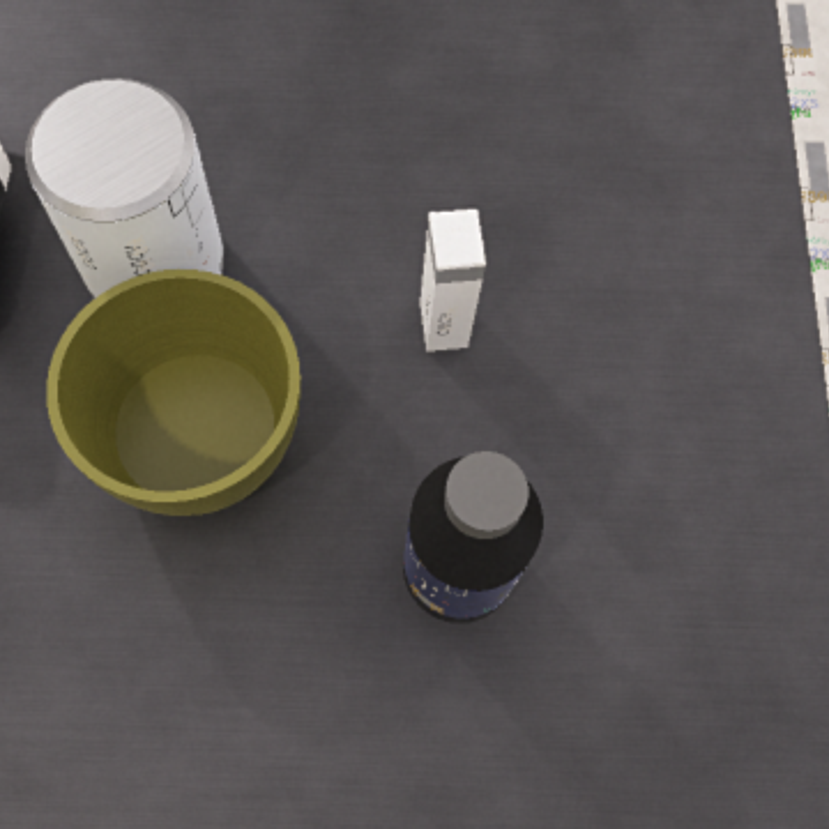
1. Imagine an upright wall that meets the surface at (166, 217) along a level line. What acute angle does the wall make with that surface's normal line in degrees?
90 degrees
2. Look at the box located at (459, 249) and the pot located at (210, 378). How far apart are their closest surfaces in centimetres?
6.9 cm
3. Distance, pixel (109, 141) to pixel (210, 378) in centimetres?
12.8 cm
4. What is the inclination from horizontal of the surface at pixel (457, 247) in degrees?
0 degrees
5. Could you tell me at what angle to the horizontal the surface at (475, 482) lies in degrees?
0 degrees
